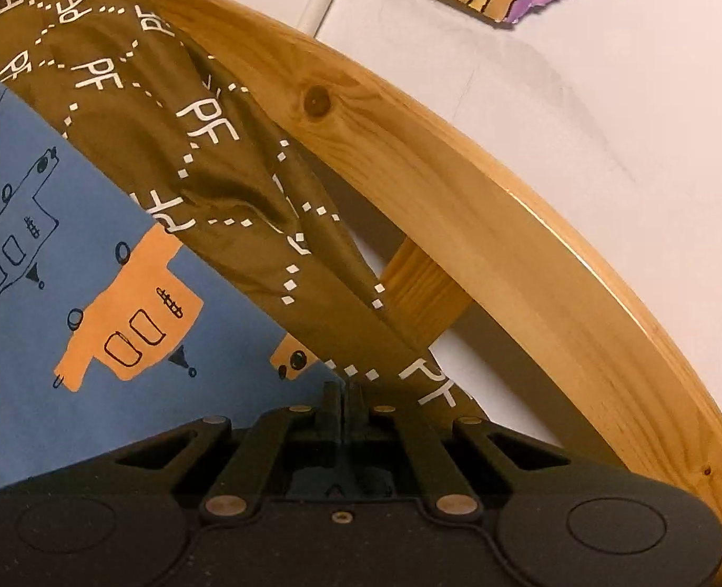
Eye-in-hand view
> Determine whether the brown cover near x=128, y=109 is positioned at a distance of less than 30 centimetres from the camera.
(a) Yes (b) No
(a)
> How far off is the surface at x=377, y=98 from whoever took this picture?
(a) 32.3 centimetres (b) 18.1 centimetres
(b)
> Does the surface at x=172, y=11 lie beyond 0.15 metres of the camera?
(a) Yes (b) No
(a)
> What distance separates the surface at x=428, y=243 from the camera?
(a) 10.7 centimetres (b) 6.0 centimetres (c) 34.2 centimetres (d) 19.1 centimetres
(d)
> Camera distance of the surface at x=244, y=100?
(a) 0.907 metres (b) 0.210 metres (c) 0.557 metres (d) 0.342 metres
(b)
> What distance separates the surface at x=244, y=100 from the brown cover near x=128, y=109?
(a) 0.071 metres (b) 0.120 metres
(a)
